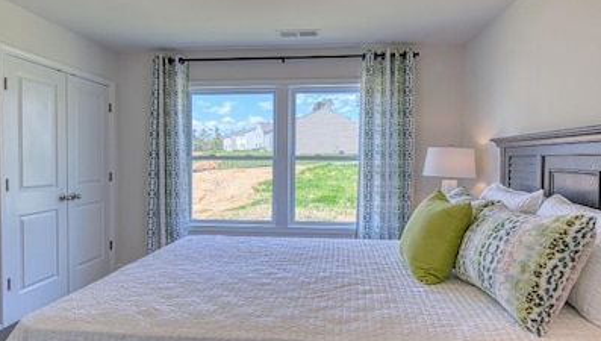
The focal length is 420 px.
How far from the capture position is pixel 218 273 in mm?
2045

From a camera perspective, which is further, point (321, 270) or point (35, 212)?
point (35, 212)

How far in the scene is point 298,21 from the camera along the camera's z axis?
3.33 metres

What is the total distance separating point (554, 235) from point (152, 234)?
3720 millimetres

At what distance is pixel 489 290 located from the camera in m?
1.63

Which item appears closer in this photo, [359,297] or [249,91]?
[359,297]

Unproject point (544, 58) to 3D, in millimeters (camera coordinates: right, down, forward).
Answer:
(1429, -659, 2513)

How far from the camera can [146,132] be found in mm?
4359

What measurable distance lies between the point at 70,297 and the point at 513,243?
5.72 ft

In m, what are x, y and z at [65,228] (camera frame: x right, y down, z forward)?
(-2.09, 0.51, 3.65)

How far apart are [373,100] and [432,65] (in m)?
0.67

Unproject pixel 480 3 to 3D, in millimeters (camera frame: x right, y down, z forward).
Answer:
(1245, -1155, 2950)

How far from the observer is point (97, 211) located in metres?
4.12

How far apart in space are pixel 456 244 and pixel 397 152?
85.1 inches

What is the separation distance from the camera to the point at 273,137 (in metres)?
4.32

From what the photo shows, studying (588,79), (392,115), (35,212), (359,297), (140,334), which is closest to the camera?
(140,334)

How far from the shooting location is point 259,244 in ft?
8.77

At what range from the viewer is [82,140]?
3.84 metres

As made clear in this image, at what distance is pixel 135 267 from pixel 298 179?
2.39 metres

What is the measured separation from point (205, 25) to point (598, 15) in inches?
103

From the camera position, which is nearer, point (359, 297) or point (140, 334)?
point (140, 334)

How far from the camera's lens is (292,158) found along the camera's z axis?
431 centimetres

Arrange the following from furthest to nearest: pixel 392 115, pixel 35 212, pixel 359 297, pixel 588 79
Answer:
pixel 392 115 → pixel 35 212 → pixel 588 79 → pixel 359 297
